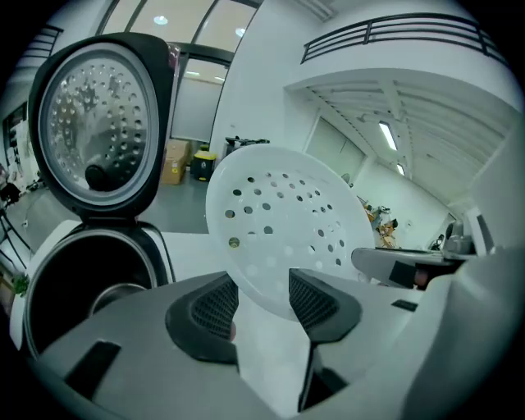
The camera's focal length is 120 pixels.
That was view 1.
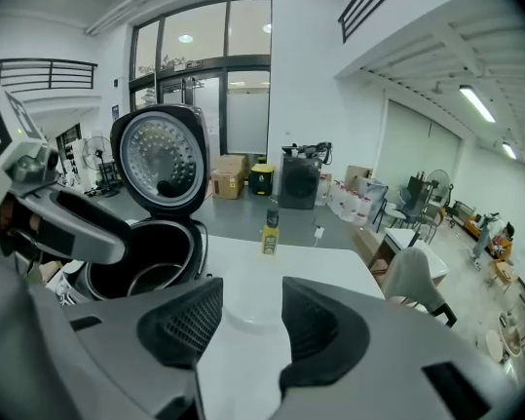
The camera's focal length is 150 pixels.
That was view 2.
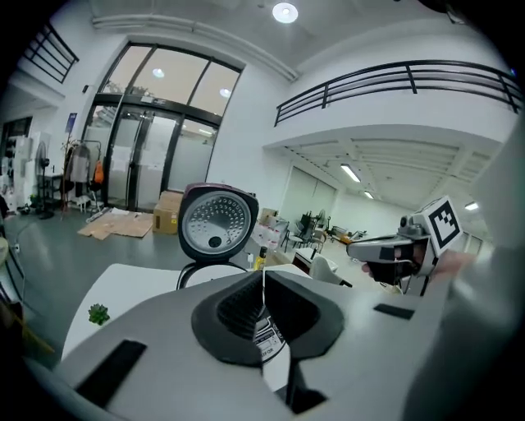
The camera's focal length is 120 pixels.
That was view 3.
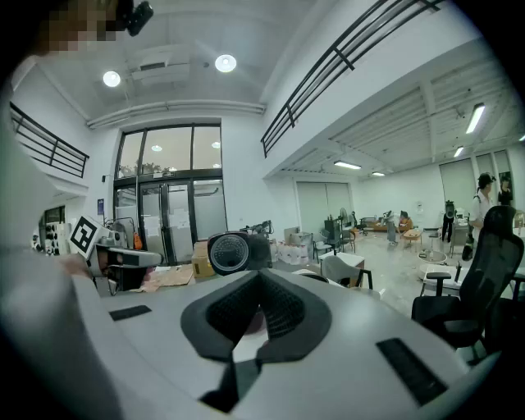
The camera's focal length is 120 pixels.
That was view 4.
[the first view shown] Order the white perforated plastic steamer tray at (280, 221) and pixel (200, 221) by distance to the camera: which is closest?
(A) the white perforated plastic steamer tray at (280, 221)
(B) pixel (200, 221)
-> A
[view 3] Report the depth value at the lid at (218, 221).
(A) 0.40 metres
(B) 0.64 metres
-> A
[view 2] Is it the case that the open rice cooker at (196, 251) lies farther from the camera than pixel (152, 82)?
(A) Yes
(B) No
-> B
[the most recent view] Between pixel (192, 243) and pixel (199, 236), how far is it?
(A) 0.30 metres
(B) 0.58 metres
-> A
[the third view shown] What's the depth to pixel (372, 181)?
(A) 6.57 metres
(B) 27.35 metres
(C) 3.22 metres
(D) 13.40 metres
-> C
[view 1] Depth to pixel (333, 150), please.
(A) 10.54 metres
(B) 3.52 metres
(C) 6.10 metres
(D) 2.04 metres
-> B
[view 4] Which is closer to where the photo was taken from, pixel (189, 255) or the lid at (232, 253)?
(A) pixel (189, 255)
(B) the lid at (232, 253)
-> B
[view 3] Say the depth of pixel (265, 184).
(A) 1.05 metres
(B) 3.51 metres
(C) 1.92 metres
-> B
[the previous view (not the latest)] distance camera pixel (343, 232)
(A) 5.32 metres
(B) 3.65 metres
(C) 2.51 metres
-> A
